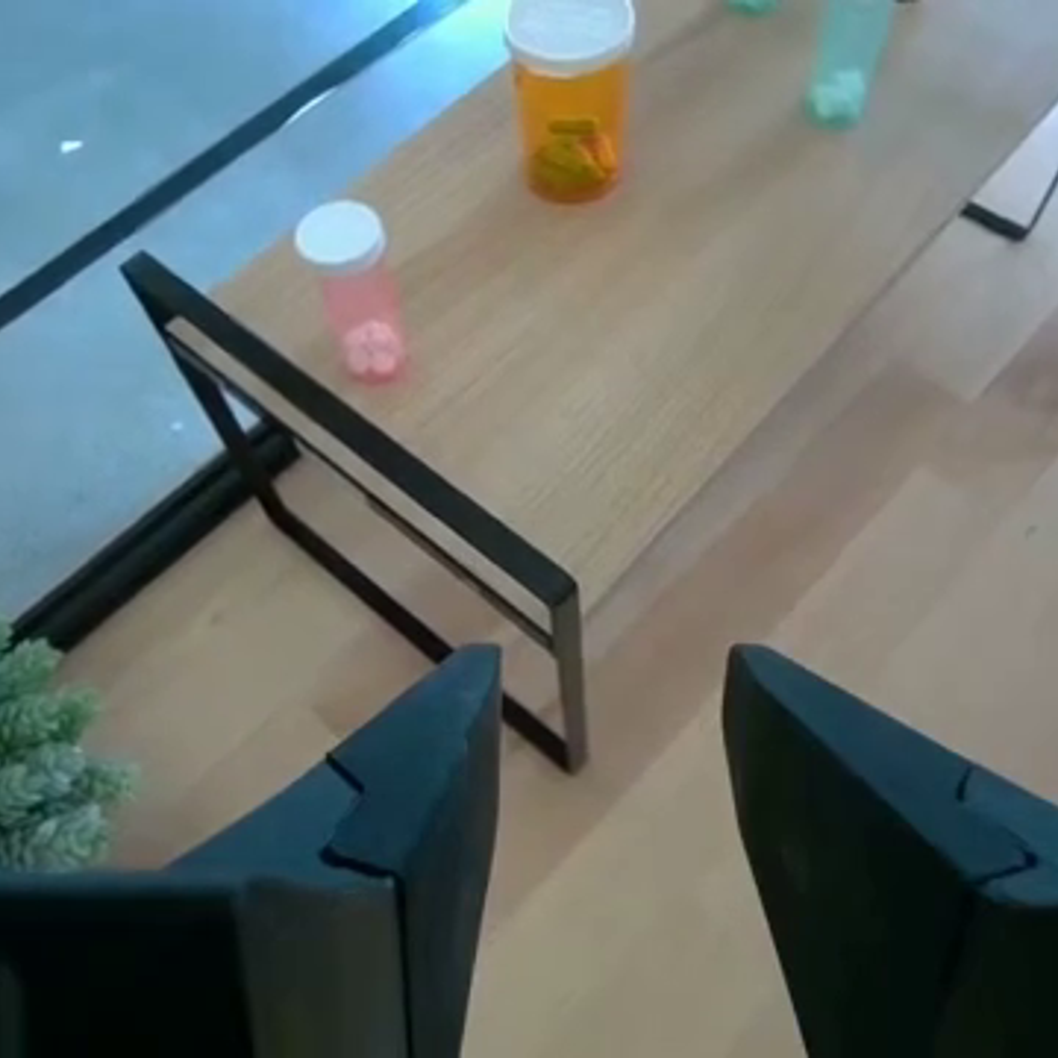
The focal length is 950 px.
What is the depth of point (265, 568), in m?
0.471
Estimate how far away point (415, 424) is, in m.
0.326
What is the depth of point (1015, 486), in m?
0.466
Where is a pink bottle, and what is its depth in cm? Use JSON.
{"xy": [339, 233], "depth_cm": 28.7}
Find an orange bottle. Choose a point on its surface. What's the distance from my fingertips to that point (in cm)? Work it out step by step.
Where the fingertips would meet: at (606, 704), depth: about 11.0 cm
Orange bottle: at (586, 72), depth: about 31.7 cm
Ahead = object depth - fingertip depth = 31.7 - 11.0 = 20.7 cm
Right of the fingertips: about 1.3 cm
Down from the fingertips: about -17.5 cm
Distance = sqrt(ahead^2 + right^2 + down^2) = sqrt(20.7^2 + 1.3^2 + (-17.5)^2) = 27.1 cm
